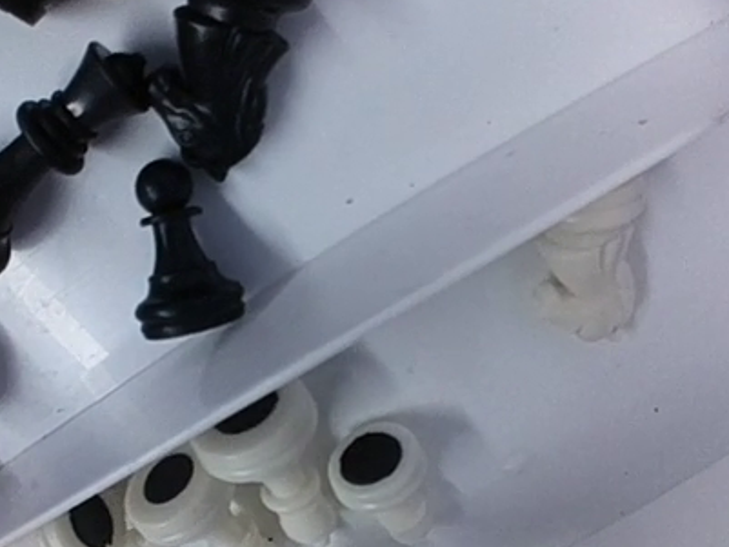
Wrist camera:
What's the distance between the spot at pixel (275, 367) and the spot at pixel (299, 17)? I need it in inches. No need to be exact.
2 in
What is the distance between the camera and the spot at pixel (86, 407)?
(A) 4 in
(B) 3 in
(A)
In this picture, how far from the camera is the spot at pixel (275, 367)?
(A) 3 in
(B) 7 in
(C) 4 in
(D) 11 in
(A)
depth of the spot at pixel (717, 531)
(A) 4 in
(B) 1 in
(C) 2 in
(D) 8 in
(A)
